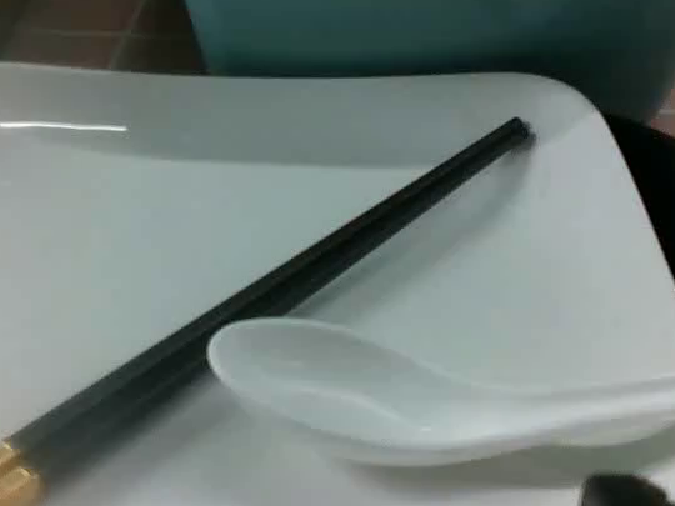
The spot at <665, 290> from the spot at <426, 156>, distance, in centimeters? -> Around 10.1 centimetres, point to point.
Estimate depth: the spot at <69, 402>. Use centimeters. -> It's about 29.7 centimetres away.
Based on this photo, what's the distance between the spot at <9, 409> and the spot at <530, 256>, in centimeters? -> The distance is about 16.3 centimetres.
